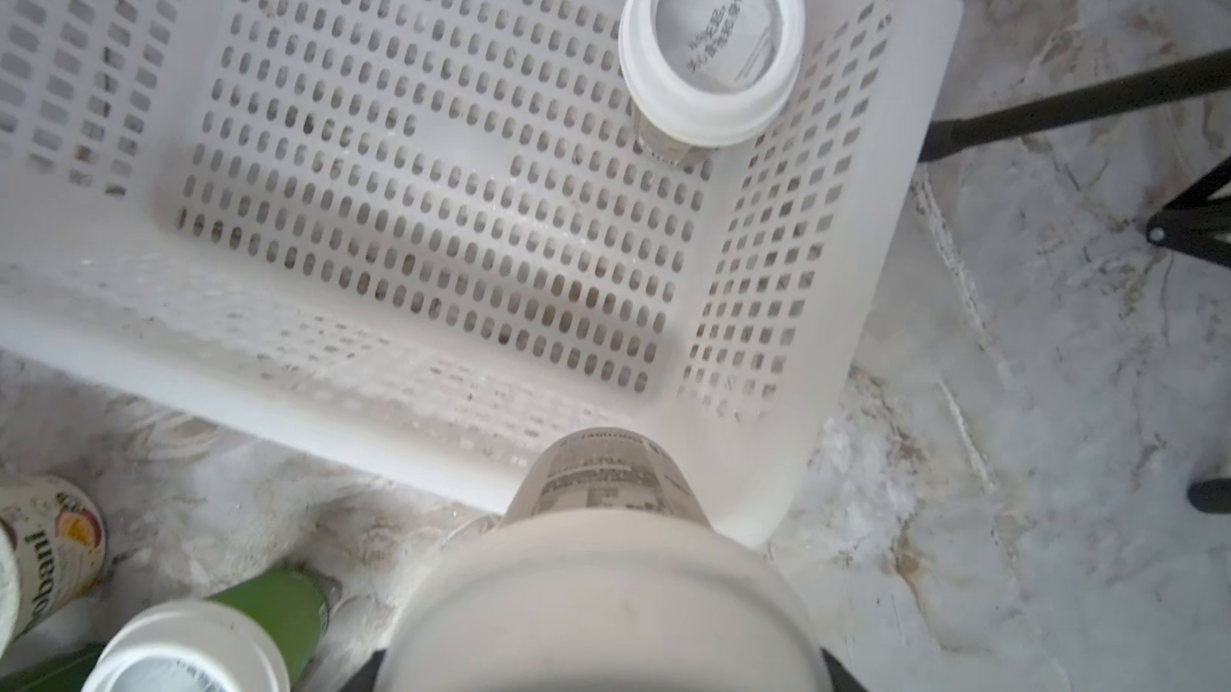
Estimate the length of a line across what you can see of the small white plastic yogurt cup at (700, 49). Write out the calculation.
Physical size ≈ 6.7 cm
Edges: (618, 49), (802, 49)
Apparent size = 802 - 618 = 184 px
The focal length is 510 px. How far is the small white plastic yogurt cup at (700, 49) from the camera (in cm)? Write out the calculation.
Depth = focal length · physical size / apparent size = 510 · 6.7 / 184 = 18.6 cm
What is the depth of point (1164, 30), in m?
0.28
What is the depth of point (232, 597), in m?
0.23
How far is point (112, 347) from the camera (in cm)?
16.4
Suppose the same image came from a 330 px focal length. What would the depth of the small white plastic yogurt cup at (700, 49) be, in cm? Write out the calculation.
Depth = focal length · physical size / apparent size = 330 · 6.7 / 184 = 12.0 cm
